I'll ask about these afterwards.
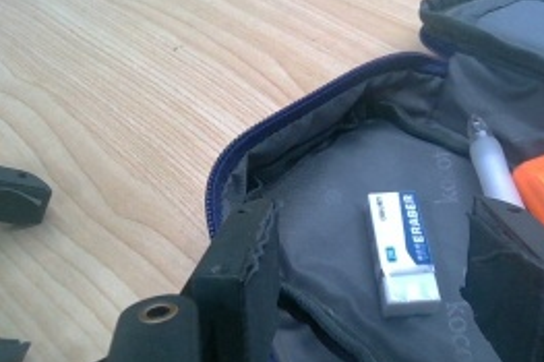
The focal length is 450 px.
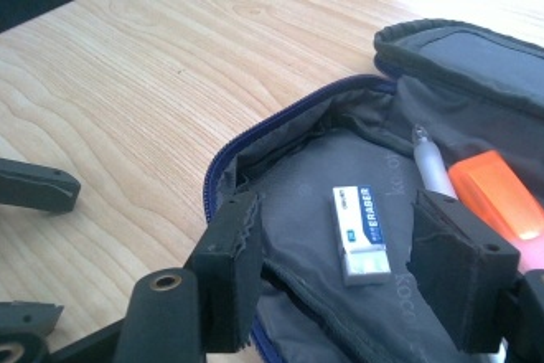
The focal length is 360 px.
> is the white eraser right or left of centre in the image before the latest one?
Right.
